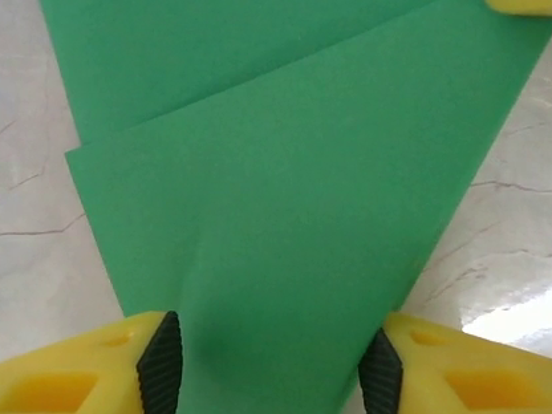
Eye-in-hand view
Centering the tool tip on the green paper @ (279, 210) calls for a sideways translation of 2 millimeters to the right.
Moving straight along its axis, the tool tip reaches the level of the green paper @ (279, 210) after 13 millimeters.
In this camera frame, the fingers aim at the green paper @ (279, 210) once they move up.
